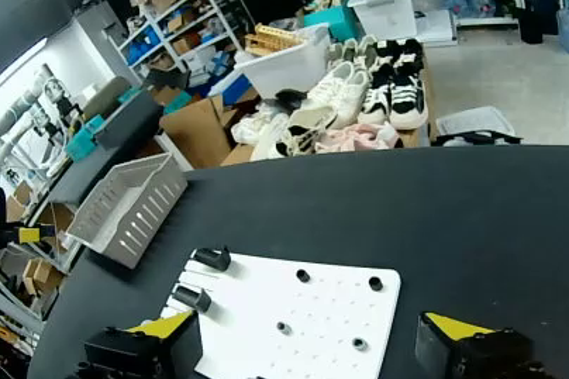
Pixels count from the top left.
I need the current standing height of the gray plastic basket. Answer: 3.2 inches
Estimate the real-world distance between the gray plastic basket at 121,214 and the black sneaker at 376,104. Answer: 29.1 inches
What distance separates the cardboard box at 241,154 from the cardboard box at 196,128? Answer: 27.4 inches
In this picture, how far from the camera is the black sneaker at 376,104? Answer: 33.3 inches
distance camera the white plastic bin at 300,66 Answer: 44.8 inches
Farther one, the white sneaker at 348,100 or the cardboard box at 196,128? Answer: the cardboard box
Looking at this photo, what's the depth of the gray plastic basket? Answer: 17.6 inches
